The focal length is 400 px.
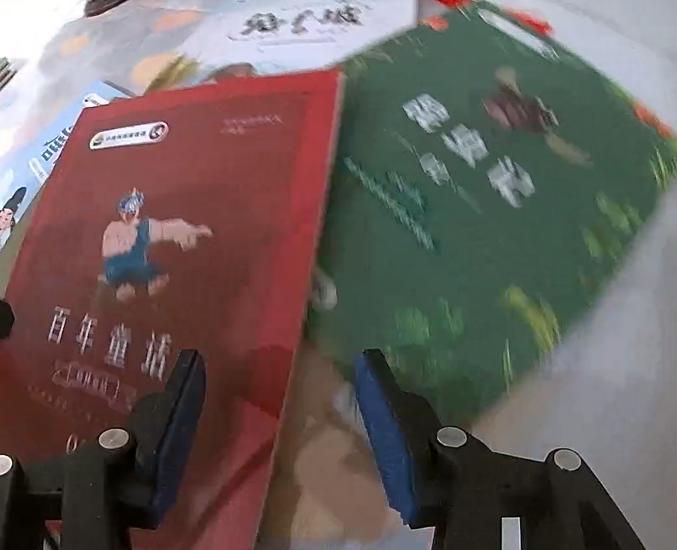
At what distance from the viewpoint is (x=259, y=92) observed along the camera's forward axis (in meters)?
0.165

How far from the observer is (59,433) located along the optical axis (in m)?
0.125

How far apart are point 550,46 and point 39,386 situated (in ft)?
1.038

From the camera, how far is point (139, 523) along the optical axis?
62 millimetres

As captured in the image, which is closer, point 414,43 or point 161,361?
point 161,361

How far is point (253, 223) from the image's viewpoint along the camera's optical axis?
0.143 m

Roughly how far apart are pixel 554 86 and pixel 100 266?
23.3 cm

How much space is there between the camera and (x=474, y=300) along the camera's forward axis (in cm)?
12.8

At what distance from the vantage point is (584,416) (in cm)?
11.9

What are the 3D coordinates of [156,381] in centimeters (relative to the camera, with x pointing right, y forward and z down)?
(-6.4, 12.9, 3.9)

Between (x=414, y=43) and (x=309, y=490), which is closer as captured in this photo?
(x=309, y=490)

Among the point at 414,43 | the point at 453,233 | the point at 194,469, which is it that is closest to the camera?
the point at 194,469

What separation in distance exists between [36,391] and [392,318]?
15.3 cm

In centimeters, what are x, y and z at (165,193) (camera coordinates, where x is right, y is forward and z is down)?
(-7.3, 15.5, -3.4)

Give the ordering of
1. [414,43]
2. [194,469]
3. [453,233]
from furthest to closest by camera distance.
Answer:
[414,43] → [453,233] → [194,469]

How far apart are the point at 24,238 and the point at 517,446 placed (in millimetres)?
247

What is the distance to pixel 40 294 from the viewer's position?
0.151m

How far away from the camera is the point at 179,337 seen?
13.3cm

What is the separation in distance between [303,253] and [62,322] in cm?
11.2

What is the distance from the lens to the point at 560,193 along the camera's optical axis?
0.140 metres

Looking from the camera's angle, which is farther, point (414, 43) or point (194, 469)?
point (414, 43)

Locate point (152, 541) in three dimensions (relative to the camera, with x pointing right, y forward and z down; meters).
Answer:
(-0.061, 0.107, 0.097)

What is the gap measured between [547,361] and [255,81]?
0.171 m
